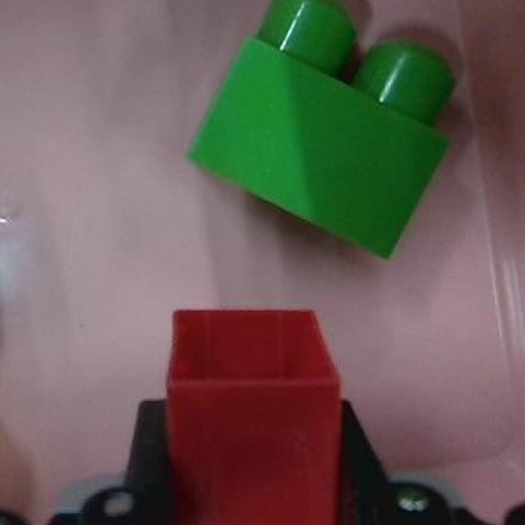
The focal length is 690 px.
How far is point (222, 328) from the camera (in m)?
0.156
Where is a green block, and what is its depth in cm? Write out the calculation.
Pixel: (328, 148)
Opposite edges: (231, 67), (434, 168)
Size in pixels = √((434 - 231)² + (168 - 67)²) = 227 px
Physical size ≈ 6.1 cm
Distance = focal length × physical size / size in pixels = 690 × 6.1 / 227 = 18.5 cm
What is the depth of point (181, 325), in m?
0.153
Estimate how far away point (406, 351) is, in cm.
22.4
